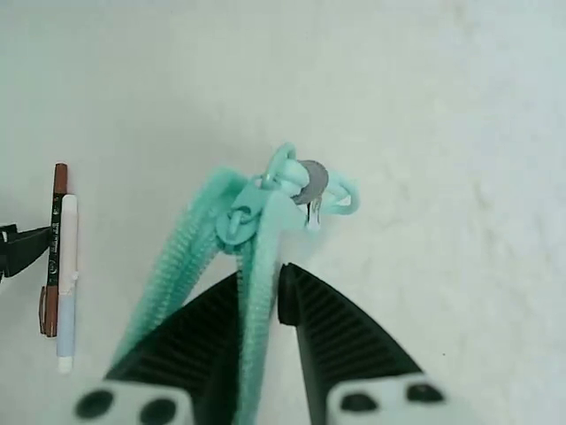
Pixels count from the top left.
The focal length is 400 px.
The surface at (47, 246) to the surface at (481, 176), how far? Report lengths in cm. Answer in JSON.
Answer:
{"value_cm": 32.5}
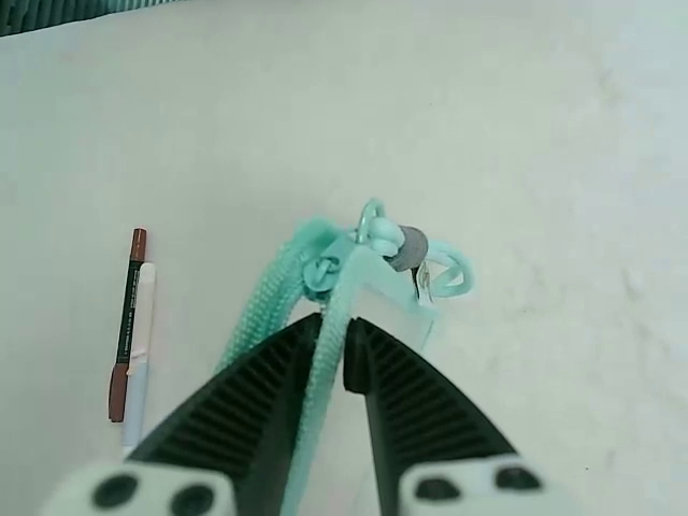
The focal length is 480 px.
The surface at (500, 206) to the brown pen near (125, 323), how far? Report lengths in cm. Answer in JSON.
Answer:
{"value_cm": 26.2}
